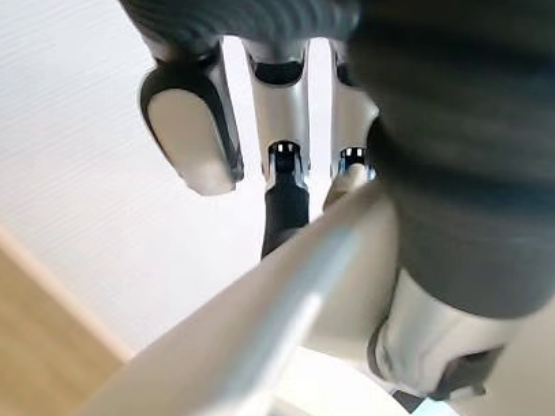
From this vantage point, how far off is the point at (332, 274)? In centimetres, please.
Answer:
It's 6.1 cm away.
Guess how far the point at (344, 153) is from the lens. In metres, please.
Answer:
Its depth is about 0.130 m.
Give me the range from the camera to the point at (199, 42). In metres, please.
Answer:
Roughly 0.086 m.
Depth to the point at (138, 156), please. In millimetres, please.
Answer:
Looks like 140 mm.
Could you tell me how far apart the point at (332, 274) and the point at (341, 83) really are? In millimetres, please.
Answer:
I'd say 70 mm.
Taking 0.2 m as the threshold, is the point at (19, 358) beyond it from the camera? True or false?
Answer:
false
